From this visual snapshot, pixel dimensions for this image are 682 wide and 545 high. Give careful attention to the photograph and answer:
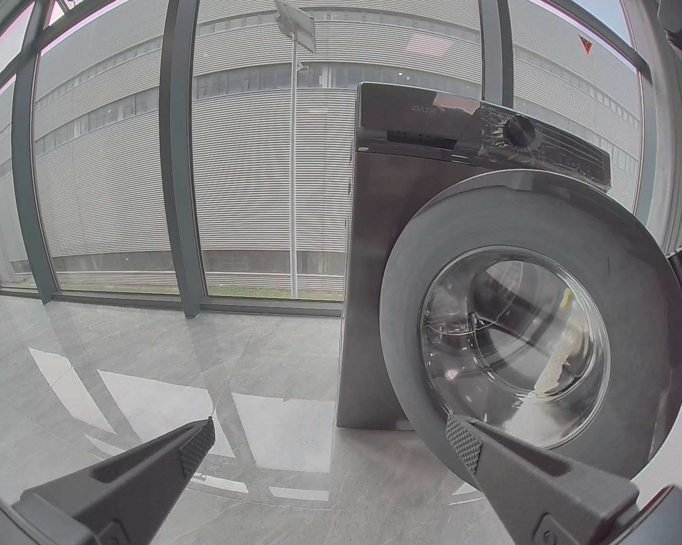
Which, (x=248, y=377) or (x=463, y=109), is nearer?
(x=463, y=109)

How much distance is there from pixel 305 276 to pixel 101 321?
1244 mm

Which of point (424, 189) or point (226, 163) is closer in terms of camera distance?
point (424, 189)

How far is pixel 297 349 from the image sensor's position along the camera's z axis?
101.8 cm

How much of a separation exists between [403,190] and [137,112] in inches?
57.06

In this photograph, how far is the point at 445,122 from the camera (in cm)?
37.3

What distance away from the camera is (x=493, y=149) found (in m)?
0.382

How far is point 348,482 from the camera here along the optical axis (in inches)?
19.67

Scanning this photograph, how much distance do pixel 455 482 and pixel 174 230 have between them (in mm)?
1444

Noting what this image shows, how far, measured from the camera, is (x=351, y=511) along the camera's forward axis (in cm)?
42.5

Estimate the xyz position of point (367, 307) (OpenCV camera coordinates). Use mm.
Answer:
(53, 70, 500)

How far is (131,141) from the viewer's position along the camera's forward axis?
988 millimetres

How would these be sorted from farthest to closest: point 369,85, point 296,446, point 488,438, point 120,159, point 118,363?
1. point 120,159
2. point 118,363
3. point 296,446
4. point 369,85
5. point 488,438

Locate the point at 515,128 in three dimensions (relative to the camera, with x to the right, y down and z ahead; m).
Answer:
(0.313, -0.262, 0.364)

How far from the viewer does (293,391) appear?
79.2 cm

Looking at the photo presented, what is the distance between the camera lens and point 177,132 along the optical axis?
0.931 m

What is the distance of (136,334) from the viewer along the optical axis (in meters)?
0.994

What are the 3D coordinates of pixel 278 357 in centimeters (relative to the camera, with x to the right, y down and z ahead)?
(-25.5, 34.5, 95.8)

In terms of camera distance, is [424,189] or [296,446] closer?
[424,189]

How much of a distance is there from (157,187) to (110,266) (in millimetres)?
669

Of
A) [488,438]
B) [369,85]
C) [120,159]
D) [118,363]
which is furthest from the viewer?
[120,159]

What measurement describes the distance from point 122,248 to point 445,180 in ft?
5.525

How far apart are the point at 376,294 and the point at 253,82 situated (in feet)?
3.755
